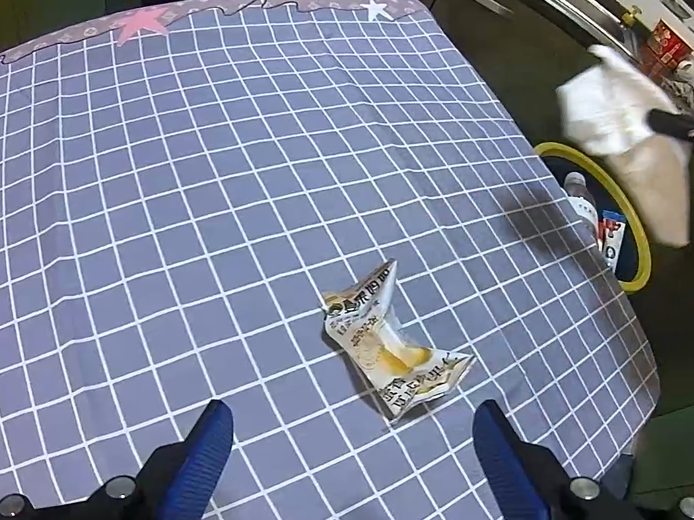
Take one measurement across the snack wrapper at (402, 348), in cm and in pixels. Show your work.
True span ≈ 7.4 cm
Opposite edges: (354, 285), (439, 395)
Span in pixels = √((439 - 354)² + (395 - 285)²) = 139 px
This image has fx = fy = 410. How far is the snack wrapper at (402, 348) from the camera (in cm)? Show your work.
Distance = focal length × true span / span in pixels = 410 × 7.4 / 139 = 21.8 cm
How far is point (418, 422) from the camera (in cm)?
22.7
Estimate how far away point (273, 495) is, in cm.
19.0
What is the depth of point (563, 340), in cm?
28.5
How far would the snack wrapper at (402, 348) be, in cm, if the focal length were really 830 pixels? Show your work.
Distance = focal length × true span / span in pixels = 830 × 7.4 / 139 = 44.2 cm
